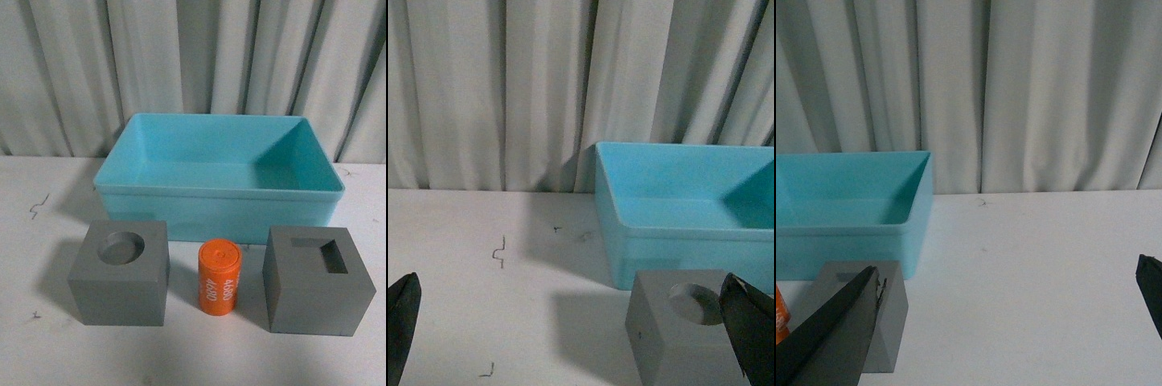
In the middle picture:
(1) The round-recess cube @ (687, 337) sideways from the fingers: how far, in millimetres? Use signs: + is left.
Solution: -121
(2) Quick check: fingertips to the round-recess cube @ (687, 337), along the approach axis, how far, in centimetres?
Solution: 12.6
